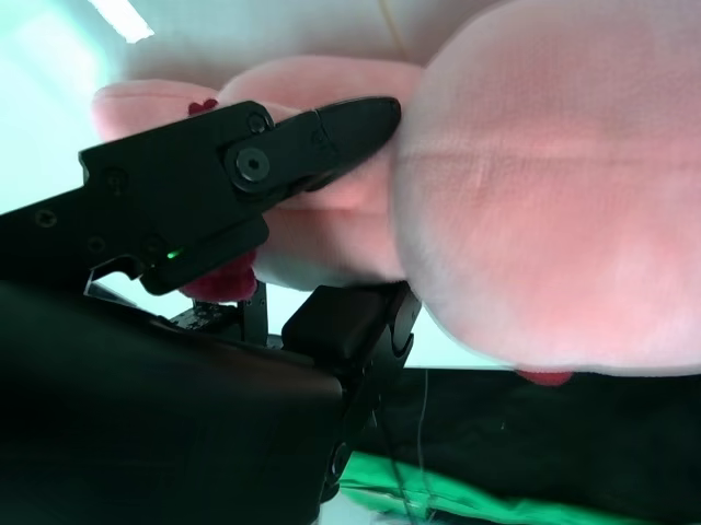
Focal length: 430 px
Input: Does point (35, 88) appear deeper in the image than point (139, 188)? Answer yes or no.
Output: yes
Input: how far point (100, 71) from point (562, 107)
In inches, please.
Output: 7.5 in
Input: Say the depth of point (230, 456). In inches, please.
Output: 2.6 in
